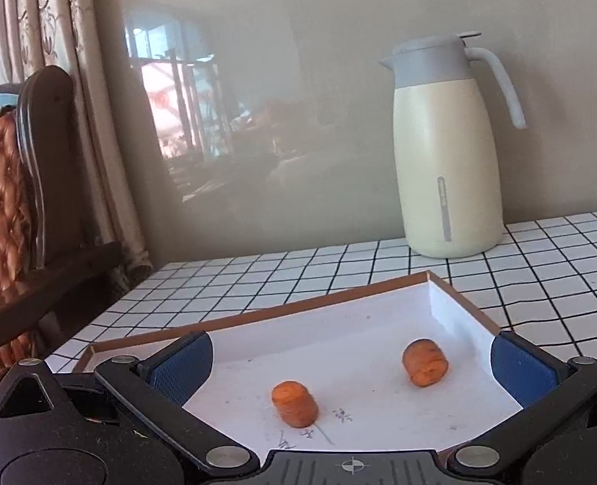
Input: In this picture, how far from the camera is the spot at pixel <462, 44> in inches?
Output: approximately 17.6 inches
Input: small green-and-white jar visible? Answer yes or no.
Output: no
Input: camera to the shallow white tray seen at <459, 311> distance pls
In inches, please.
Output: approximately 12.5 inches
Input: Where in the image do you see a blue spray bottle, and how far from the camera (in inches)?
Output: no blue spray bottle in this image
